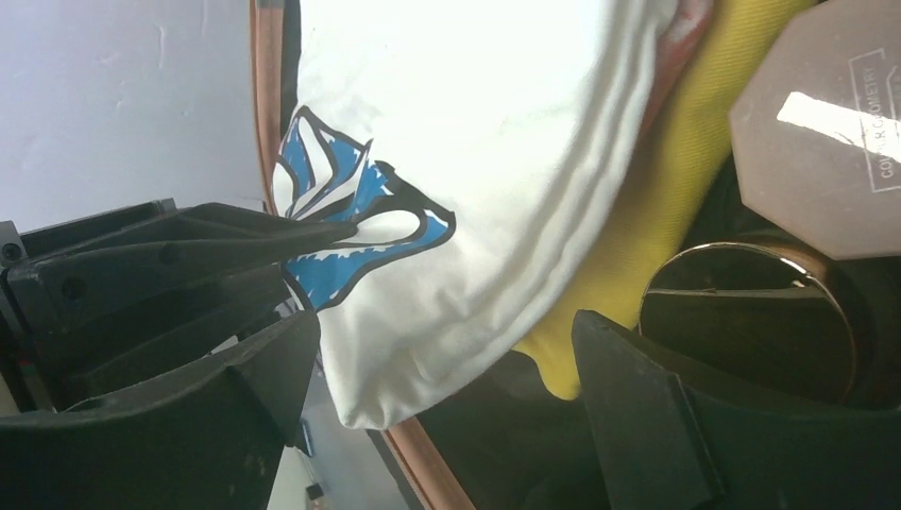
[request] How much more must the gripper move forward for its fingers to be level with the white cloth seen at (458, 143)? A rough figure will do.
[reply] 7 cm
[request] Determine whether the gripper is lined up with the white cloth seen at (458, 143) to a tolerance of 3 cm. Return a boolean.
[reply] true
